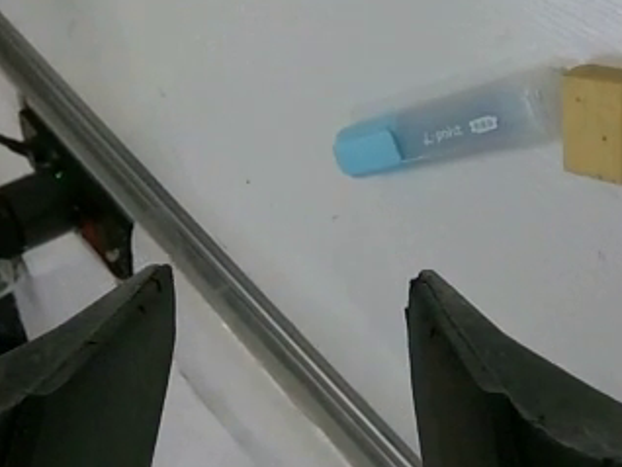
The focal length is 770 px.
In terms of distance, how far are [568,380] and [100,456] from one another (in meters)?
0.06

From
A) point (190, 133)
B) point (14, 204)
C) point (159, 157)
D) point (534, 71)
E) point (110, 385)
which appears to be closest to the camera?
point (110, 385)

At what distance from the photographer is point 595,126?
0.741 feet

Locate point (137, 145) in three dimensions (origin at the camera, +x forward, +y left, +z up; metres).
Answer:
(0.548, 0.124, 0.063)

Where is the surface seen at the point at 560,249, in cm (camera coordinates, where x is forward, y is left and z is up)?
(27.4, -8.9, -0.5)

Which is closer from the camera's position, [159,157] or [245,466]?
[159,157]

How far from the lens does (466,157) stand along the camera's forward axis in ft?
0.95

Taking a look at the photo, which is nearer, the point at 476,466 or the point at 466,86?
the point at 476,466

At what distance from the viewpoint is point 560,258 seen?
0.904 feet

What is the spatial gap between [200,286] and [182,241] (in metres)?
0.04

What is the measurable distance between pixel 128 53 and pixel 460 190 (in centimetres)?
28.2

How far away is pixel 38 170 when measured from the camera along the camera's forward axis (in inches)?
26.36

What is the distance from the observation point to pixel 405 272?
13.97 inches

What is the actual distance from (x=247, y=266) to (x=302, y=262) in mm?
68

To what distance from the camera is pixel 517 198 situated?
28.0 cm

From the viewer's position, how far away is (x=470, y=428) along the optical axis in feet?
0.29

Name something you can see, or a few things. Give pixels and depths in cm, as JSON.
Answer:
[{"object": "light-blue marker", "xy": [446, 133], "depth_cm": 27.5}]

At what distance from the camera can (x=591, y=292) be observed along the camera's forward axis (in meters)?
0.27
